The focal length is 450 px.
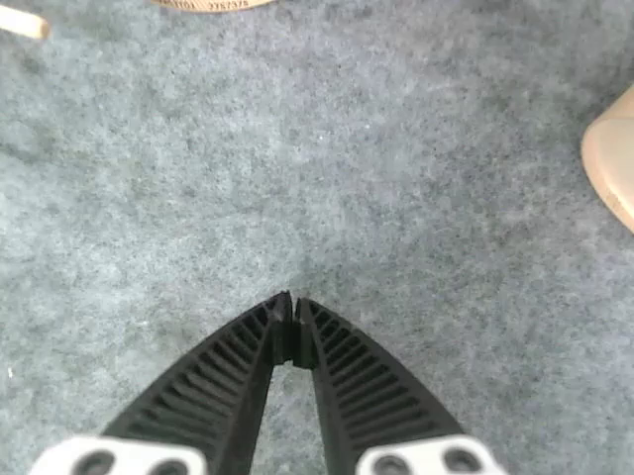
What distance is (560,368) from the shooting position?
130 millimetres

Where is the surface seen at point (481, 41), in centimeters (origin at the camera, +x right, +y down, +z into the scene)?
(5.1, -5.8, 13.7)

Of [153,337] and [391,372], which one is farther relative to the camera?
[153,337]

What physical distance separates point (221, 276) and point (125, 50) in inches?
2.97

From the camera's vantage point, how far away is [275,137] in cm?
13.6

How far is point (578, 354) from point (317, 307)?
0.078 meters

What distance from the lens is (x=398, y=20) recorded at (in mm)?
138

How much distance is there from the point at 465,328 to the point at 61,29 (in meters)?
0.152

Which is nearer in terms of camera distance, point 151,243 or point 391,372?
point 391,372

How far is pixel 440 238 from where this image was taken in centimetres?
13.3

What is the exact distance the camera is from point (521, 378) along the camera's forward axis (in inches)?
5.13

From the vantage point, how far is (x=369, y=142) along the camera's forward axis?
0.445 ft

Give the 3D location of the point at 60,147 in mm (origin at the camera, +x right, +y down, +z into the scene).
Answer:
(-76, -26, 137)

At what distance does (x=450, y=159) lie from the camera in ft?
0.443

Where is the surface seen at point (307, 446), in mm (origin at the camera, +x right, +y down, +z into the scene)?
(-1, 62, 130)

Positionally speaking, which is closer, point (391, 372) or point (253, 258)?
point (391, 372)

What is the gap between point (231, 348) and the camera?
0.354 feet

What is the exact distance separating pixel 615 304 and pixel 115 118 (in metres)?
0.159

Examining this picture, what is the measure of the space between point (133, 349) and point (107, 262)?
0.027m

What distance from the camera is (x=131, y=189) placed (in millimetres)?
136

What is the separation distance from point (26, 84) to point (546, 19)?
0.526 feet
